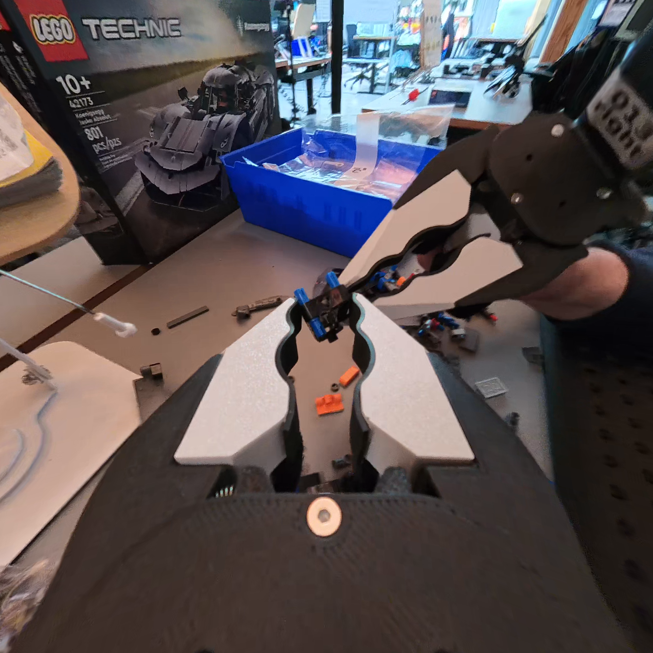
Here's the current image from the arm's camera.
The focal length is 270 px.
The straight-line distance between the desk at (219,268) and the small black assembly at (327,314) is 0.321 m.
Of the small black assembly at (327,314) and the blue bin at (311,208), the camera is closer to the small black assembly.
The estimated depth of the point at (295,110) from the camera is 2.616 m.
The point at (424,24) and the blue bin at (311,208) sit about 1.828 m from each other.
